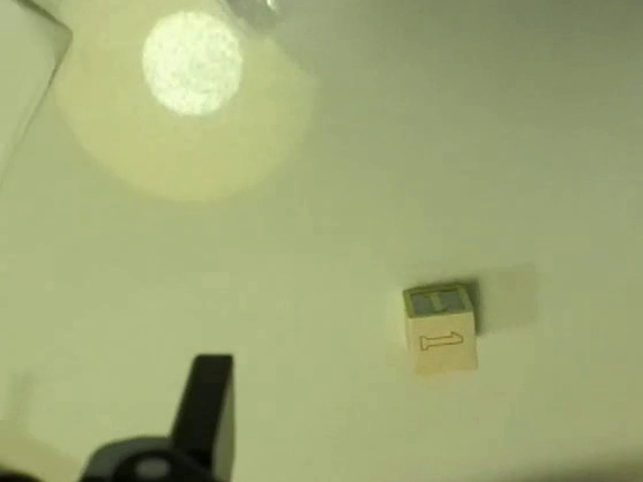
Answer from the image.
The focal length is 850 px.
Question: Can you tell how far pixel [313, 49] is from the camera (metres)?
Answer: About 0.359 m.

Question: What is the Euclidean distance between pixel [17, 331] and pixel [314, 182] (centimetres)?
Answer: About 16.5 cm.

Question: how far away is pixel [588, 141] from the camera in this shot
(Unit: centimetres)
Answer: About 37.3 cm.

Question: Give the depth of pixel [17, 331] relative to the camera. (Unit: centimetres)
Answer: About 41.1 cm.

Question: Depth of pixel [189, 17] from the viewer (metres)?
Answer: About 0.355 m.

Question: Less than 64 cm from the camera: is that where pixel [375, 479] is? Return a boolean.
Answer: True

